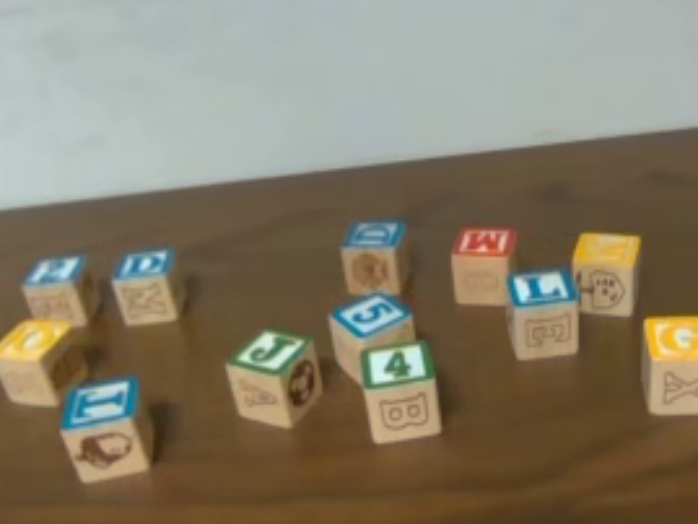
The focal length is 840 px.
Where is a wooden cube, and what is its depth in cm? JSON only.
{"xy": [276, 380], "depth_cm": 36.4}
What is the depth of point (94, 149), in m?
0.611
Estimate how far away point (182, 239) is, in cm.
55.4
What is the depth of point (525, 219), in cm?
52.6
